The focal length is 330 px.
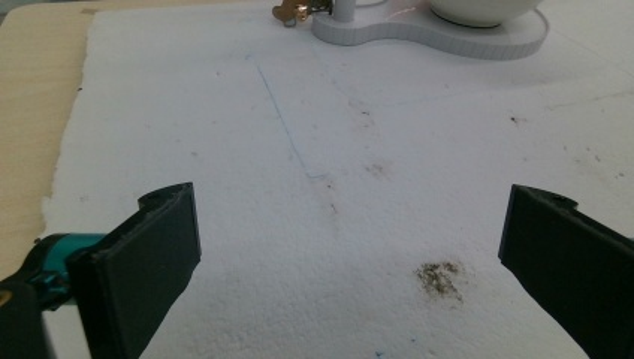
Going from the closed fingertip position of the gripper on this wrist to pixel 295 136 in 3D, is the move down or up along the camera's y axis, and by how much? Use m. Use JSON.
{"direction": "up", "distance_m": 0.036}

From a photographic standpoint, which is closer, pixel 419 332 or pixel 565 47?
pixel 419 332

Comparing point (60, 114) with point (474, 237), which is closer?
point (474, 237)

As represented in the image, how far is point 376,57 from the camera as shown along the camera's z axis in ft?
0.95

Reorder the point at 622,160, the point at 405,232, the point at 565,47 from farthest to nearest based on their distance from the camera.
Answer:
the point at 565,47, the point at 622,160, the point at 405,232

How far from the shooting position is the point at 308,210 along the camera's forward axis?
0.18m

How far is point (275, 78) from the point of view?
0.26 meters

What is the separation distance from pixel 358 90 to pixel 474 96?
9.6 centimetres

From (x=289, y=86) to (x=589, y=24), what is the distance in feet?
1.24

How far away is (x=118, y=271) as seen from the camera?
0.06 m

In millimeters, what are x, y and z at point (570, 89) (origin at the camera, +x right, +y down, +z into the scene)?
(220, -79, 280)

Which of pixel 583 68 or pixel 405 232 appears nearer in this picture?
pixel 405 232

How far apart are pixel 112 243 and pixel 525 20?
0.42 m

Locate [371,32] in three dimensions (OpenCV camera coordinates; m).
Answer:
(0.051, -0.139, 0.305)

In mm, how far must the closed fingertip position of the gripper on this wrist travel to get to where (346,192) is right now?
75

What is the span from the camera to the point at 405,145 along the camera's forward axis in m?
0.22

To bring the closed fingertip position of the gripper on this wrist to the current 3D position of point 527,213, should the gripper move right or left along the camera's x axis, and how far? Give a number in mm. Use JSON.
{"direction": "right", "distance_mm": 37}

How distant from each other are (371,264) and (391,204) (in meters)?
0.04

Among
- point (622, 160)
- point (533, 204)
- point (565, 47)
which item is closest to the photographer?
point (533, 204)

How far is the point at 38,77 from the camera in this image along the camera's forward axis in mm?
269

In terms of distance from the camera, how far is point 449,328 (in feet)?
0.47

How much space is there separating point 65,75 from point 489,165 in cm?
34.2

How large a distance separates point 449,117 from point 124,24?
0.30 metres

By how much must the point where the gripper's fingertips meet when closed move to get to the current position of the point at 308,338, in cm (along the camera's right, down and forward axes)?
(-1.3, 5.9, 2.2)

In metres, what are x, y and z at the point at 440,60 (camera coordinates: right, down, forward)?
(0.113, -0.109, 0.296)

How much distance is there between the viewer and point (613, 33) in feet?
1.19

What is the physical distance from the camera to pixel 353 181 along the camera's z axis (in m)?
0.19
